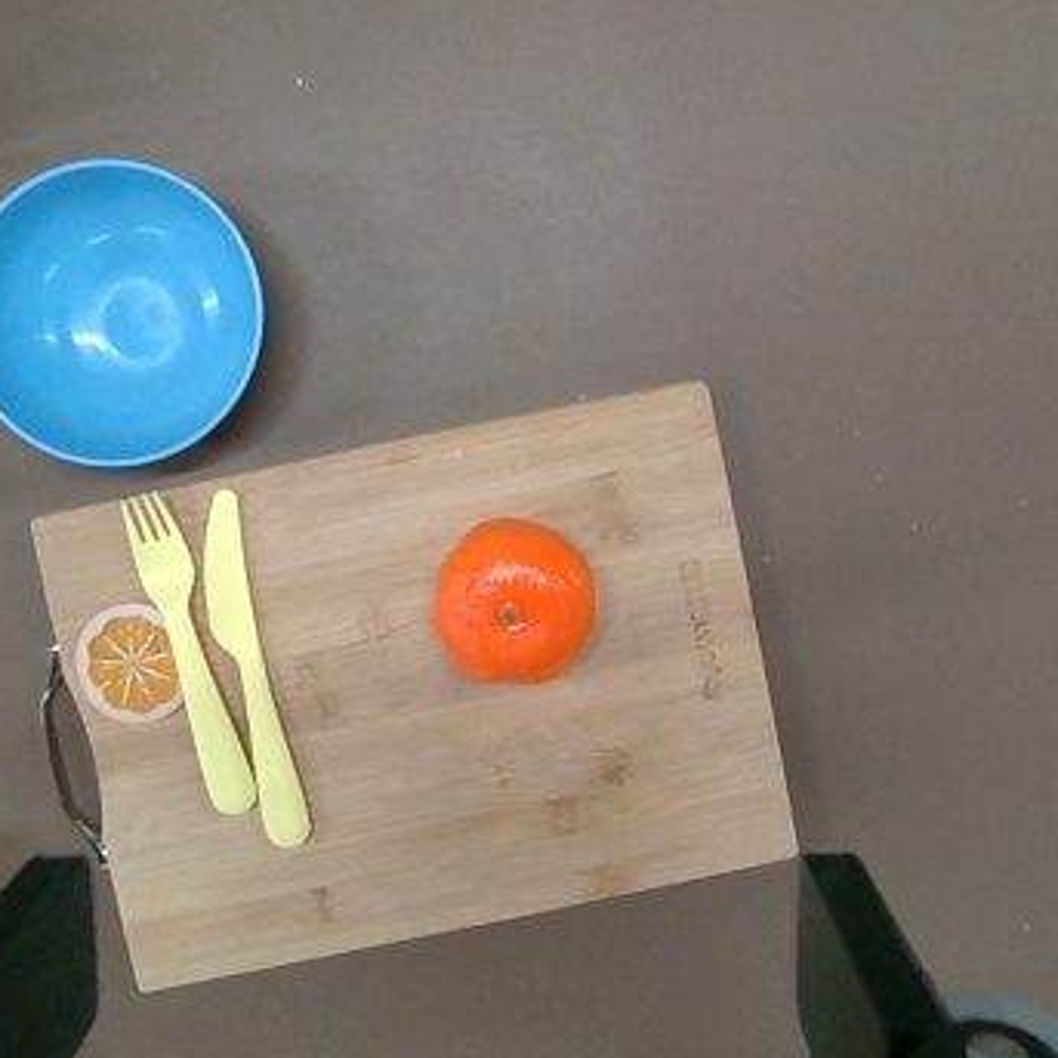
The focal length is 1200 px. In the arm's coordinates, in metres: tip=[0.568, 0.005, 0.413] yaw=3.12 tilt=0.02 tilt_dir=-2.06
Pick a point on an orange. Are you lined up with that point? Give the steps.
Orange: at (519, 587)
Where the gripper would land: (498, 499)
Offset right in the picture ≈ 0.010 m
Offset up in the picture ≈ -0.031 m
Picture right, in the arm's axes = (cos(yaw), sin(yaw)) = (cos(3.12), sin(3.12)) = (-1.000, 0.022)
Picture up, in the arm's axes = (-sin(yaw), cos(yaw)) = (-0.022, -1.000)
Move = offset right × picture right + offset up × picture up = 0.010 × (-1.000, 0.022) + (-0.031) × (-0.022, -1.000) = (-0.009, 0.031) m
Target = tip + move = (0.568, 0.005) + (-0.009, 0.031) = (0.559, 0.036) m
Length of the move = √((-0.009)² + 0.031²) = 0.032 m
Lined up (within 0.02 m)? 0.032 ≥ 0.02, so no
